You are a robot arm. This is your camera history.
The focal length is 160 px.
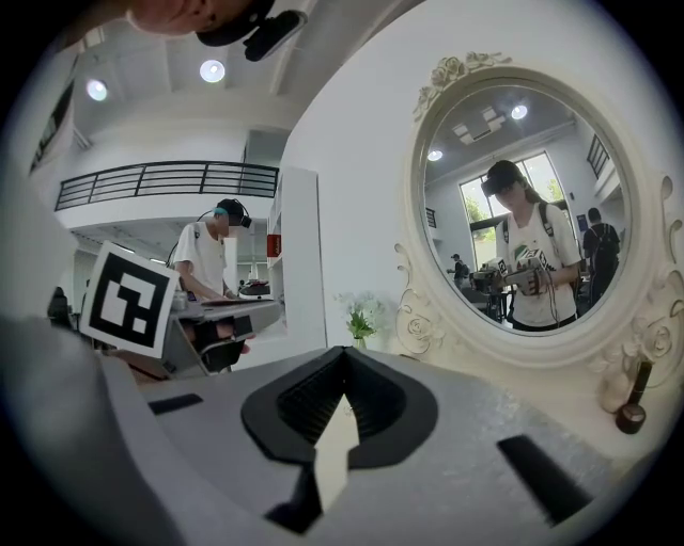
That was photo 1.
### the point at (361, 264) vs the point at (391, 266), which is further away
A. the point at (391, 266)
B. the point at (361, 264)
B. the point at (361, 264)

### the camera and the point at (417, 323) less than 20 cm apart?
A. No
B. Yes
A. No

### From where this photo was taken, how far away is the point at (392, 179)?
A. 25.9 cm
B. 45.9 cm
B. 45.9 cm

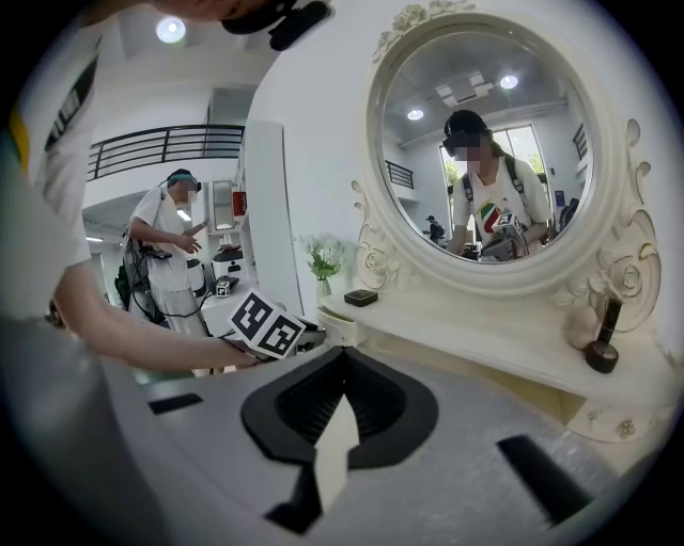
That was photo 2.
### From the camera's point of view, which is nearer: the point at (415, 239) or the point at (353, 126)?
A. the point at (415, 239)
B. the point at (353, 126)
A. the point at (415, 239)

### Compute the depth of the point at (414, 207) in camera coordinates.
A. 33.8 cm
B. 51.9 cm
A. 33.8 cm

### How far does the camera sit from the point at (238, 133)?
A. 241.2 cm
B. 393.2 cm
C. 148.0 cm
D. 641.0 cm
A. 241.2 cm

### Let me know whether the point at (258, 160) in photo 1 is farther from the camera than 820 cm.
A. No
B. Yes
A. No

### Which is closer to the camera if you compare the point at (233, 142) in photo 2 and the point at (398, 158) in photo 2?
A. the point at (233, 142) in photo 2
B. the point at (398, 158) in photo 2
B. the point at (398, 158) in photo 2

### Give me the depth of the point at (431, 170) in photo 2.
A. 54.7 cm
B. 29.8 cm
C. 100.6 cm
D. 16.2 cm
B. 29.8 cm

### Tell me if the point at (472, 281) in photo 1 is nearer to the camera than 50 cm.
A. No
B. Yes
B. Yes

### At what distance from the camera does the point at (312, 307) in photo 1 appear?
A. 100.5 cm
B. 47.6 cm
A. 100.5 cm

